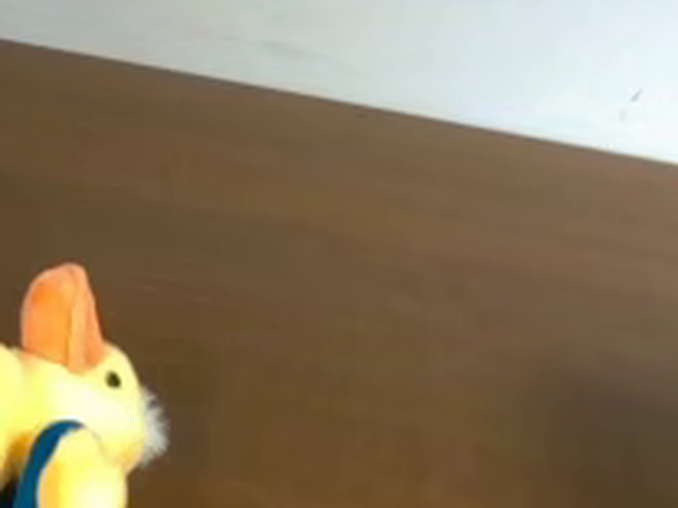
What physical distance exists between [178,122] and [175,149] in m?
0.028

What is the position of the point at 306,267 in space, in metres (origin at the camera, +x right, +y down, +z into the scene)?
(-0.016, 0.006, 0.468)

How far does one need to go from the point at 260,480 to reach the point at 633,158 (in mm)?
357

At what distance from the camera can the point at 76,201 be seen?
18.59 inches

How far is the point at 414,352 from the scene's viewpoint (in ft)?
1.413

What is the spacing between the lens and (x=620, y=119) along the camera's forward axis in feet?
2.068

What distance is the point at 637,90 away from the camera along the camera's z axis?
0.623m

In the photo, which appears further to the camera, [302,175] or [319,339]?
[302,175]

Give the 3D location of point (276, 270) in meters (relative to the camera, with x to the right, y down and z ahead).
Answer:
(-0.028, 0.007, 0.460)

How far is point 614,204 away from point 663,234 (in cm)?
2.9

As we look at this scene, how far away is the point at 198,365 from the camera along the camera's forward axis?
39.3cm

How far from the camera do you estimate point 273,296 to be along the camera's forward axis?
0.443m

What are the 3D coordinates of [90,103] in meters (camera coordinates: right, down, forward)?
(-0.134, -0.081, 0.561)

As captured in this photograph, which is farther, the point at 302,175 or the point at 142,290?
the point at 302,175

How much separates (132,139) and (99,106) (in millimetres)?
40

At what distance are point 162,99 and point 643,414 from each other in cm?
29.4

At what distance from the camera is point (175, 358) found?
0.393 meters

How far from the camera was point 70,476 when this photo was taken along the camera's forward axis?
262 millimetres

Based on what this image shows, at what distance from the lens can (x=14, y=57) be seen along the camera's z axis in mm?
593

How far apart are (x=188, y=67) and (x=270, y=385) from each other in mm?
283
